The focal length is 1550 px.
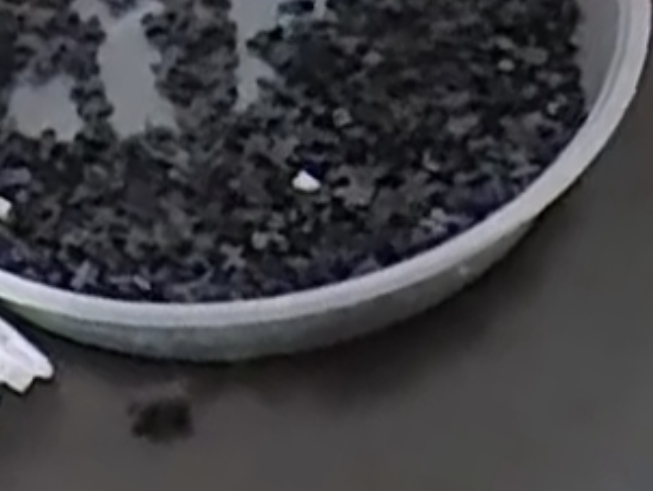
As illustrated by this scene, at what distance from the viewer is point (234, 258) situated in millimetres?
416

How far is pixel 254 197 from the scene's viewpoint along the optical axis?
423 millimetres

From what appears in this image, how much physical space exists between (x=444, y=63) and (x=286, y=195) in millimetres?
71

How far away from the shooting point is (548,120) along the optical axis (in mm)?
434

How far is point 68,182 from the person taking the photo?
43.8 centimetres

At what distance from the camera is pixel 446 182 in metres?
0.42

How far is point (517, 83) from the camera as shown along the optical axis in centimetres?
45.1

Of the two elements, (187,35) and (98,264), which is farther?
(187,35)

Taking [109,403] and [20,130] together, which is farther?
[20,130]

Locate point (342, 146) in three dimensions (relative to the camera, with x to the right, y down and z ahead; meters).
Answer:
(0.004, -0.028, 0.431)

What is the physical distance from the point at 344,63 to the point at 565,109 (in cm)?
6.7

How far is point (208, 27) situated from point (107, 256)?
0.329ft

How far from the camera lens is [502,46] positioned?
459 mm

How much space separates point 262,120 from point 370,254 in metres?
0.07

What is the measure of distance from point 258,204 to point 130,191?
0.127 feet

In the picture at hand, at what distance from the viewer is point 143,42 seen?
0.48m

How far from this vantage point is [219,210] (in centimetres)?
42.6

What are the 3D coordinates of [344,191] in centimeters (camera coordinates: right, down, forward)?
(0.5, -1.5, 42.0)

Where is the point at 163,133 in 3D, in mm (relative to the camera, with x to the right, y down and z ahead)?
(-48, -33, 452)

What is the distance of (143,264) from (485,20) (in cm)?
13.3
